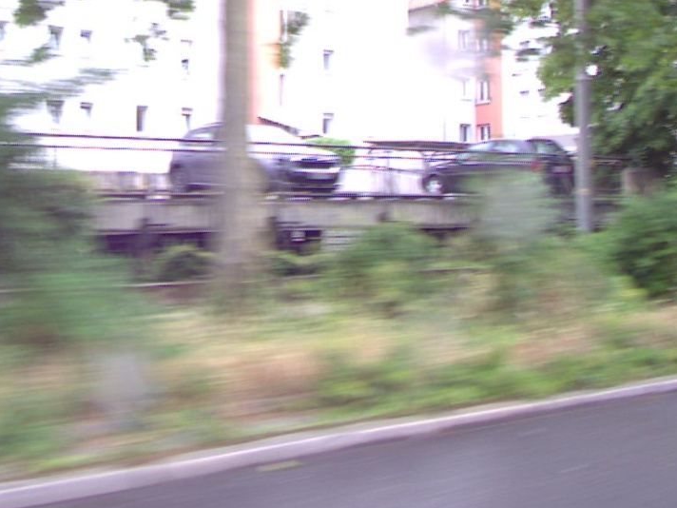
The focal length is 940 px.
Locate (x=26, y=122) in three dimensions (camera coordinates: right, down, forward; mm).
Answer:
(-1734, -696, 4988)

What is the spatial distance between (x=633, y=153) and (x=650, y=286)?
539 inches

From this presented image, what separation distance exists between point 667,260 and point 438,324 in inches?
164

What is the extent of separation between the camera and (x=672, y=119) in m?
23.2

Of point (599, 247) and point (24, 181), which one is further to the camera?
point (599, 247)

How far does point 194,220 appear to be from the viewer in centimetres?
1483

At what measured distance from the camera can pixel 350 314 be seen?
21.0 feet

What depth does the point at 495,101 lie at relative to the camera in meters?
56.4

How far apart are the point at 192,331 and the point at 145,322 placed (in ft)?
5.24

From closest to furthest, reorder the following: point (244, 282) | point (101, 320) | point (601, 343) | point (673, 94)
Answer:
point (101, 320), point (244, 282), point (601, 343), point (673, 94)

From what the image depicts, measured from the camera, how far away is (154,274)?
13.0 meters

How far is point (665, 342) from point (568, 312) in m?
0.75

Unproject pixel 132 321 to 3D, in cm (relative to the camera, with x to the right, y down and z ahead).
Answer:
(-111, 36, 502)

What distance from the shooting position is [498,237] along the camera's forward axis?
8534 mm

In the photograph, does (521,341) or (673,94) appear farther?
(673,94)

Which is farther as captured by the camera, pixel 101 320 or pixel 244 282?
pixel 244 282

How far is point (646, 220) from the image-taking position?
1062cm

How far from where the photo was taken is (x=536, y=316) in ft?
27.3

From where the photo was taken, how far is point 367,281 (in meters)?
7.40

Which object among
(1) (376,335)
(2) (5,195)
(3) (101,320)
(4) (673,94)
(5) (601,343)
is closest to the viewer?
(3) (101,320)

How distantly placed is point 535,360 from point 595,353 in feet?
1.75

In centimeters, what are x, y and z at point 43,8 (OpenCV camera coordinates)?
(-313, -252, 948)

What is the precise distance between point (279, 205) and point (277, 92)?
24396mm
